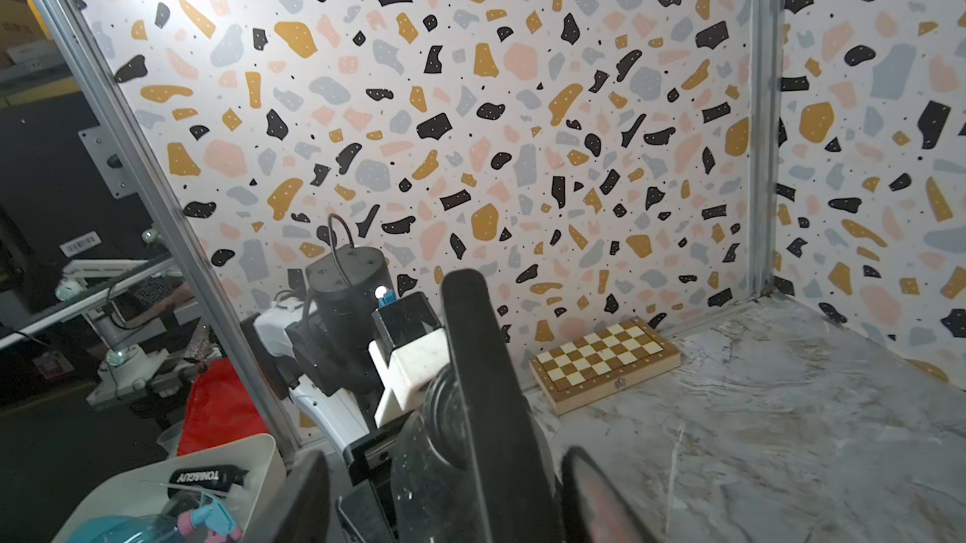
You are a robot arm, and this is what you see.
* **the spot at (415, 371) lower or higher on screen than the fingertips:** higher
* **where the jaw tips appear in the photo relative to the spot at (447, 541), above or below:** above
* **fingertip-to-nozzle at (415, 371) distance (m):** 0.108
